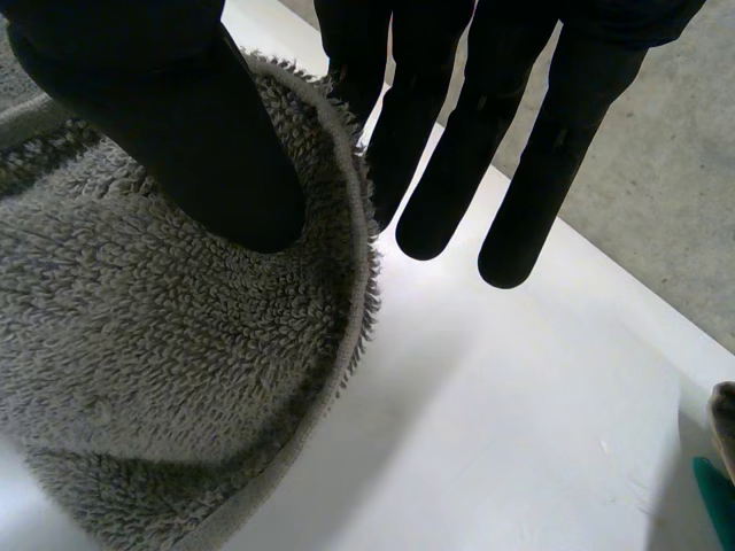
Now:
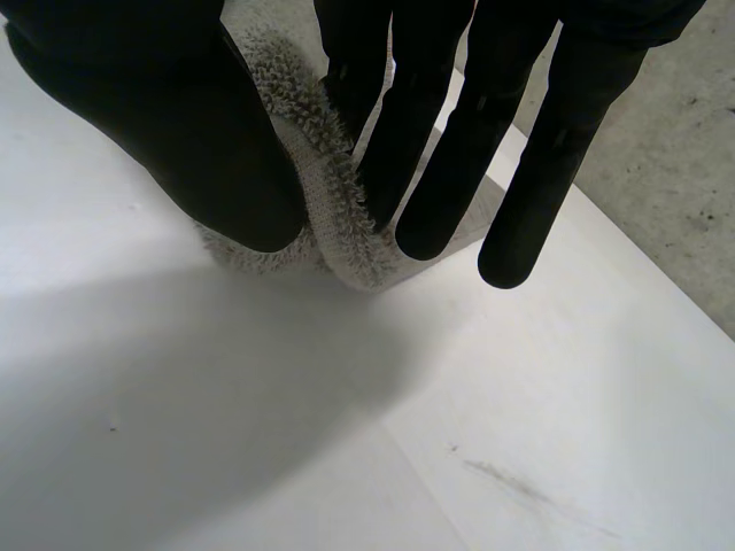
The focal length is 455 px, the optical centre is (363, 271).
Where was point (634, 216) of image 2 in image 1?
[511, 158]
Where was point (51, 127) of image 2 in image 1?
out of view
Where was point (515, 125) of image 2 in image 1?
hidden
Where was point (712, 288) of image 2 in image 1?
[587, 214]
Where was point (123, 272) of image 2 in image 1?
out of view
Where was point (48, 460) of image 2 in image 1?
out of view
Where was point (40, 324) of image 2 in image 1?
out of view
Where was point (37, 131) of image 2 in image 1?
out of view
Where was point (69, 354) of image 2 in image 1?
out of view
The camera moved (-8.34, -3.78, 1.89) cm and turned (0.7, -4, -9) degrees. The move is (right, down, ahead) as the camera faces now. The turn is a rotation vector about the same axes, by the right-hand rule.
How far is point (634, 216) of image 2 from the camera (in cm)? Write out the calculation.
In image 1: (511, 158)
Lens distortion: small
With the camera's turn undone = (511, 158) rotated by (-0.7, 4, 9) degrees = (562, 189)
Disparity in x = 562 − 634 = -72 px
Pixels from centre = 562 − 363 = 199 px
Depth = (focal length × move right − pixels from centre × move ahead) / disparity = (455 × (-8.34) − 199 × 1.89) / (-72) = (-3794.7 − 376.11) / (-72) = -4170.81 / (-72) = 57.9 cm
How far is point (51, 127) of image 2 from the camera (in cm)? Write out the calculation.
In image 1: out of view, so can't triangulate
Estimated depth ≈ 29.6 cm
